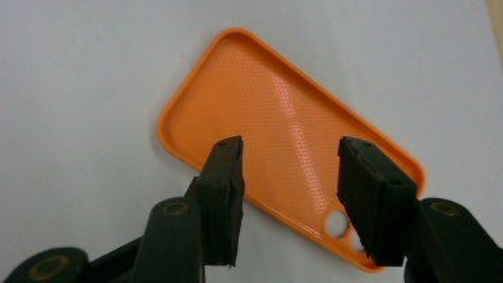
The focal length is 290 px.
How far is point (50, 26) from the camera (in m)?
0.13
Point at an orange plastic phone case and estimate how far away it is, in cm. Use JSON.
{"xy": [246, 96], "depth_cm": 16.0}
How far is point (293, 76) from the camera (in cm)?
16.6
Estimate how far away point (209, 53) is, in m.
0.15
